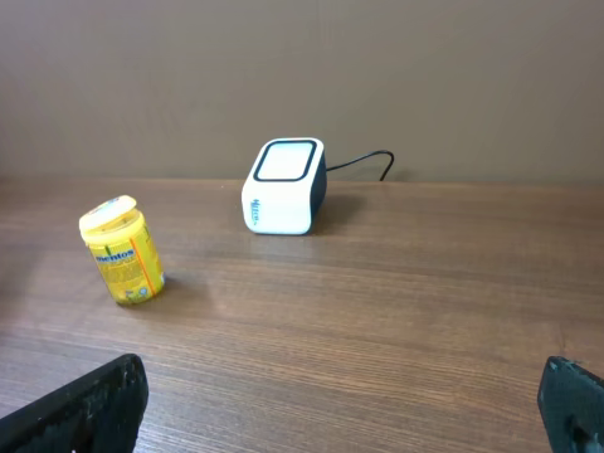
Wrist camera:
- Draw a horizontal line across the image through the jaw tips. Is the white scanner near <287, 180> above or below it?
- above
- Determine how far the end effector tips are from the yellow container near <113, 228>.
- ~36.1 cm
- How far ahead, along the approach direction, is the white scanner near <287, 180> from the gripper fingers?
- ~41.0 cm
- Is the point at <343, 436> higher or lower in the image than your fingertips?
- lower
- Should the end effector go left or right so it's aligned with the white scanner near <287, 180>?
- left
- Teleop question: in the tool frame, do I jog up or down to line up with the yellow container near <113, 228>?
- down
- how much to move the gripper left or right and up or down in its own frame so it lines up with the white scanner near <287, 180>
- 7.2 cm left, then 8.9 cm down
